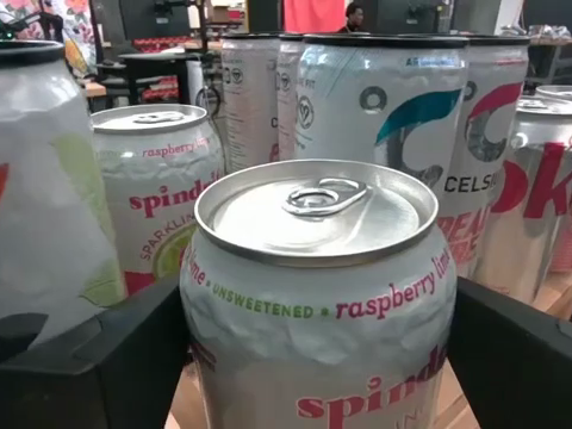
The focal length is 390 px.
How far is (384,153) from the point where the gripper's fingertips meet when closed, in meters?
0.05

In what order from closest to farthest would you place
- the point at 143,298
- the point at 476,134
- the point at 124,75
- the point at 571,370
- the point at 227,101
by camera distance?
the point at 571,370, the point at 143,298, the point at 476,134, the point at 227,101, the point at 124,75

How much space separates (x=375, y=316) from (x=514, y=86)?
135mm

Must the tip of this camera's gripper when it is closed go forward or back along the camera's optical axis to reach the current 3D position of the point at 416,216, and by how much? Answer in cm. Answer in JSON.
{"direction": "back", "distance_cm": 2.6}

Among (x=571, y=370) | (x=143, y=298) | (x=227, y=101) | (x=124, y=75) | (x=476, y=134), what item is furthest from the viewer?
(x=124, y=75)

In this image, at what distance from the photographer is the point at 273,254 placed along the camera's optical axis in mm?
68

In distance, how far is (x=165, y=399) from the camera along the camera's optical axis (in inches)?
3.26

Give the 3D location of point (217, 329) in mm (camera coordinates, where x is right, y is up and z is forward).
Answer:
(-13, -22, 74)

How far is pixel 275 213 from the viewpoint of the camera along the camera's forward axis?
0.08 m

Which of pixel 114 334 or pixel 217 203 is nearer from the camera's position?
pixel 114 334

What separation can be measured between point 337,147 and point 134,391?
8.8 centimetres

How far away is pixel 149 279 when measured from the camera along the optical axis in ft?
0.58

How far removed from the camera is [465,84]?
4.75 inches

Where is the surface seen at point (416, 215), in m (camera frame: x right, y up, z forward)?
(0.028, 0.000, 0.084)

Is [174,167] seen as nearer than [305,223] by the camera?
No

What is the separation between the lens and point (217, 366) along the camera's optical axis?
0.255 ft

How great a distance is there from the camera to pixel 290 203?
0.09 meters

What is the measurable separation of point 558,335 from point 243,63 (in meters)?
0.24

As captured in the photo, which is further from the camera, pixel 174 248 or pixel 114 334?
pixel 174 248

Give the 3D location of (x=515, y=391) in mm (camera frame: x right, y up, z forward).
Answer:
(43, -34, 73)

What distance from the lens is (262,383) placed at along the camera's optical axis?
0.07 metres

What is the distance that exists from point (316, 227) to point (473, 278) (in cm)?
18.9

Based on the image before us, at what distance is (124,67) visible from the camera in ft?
9.34

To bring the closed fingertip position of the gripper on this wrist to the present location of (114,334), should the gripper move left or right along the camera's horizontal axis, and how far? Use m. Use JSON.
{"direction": "left", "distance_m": 0.038}

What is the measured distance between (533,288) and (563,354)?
198 millimetres

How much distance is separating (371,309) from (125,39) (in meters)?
3.10

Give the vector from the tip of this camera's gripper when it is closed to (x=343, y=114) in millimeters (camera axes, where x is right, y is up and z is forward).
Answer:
(10, 51, 9)
